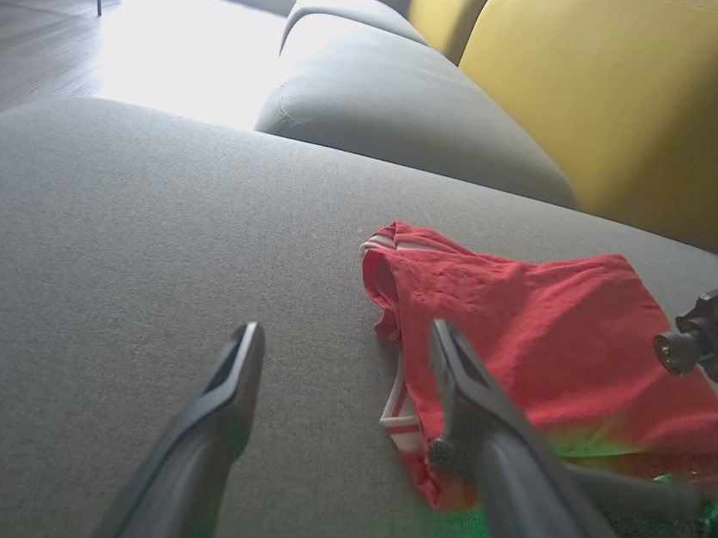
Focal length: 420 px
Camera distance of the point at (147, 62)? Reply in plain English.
The point at (147, 62) sits about 166.3 cm away.

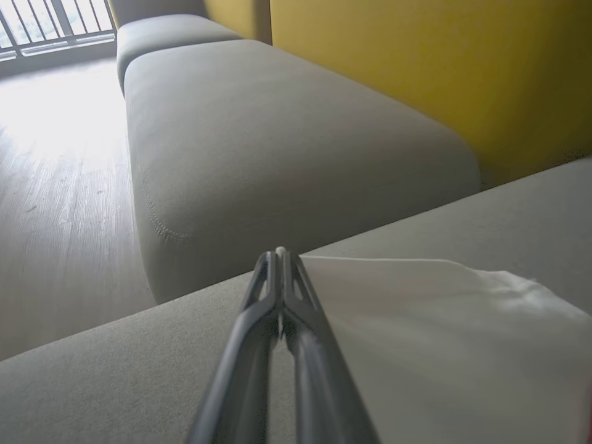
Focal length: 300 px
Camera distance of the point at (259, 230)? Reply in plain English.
The point at (259, 230) sits about 38.9 cm away.

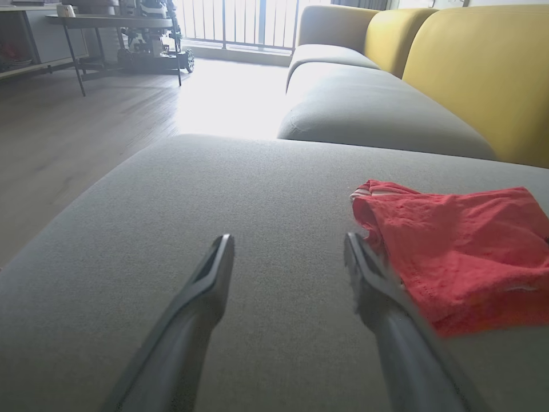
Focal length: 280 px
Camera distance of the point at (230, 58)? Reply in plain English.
The point at (230, 58) sits about 360.7 cm away.

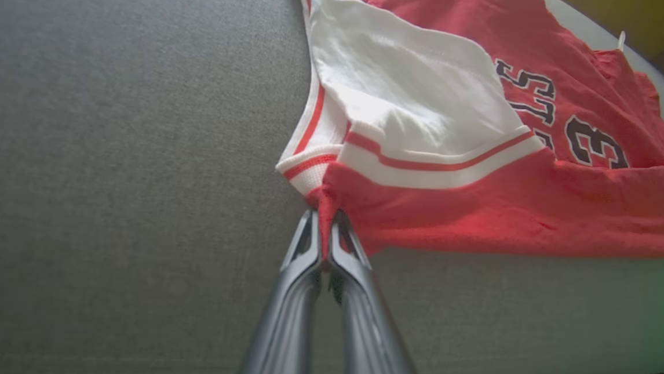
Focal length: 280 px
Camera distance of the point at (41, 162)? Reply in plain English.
The point at (41, 162) sits about 10.3 cm away.

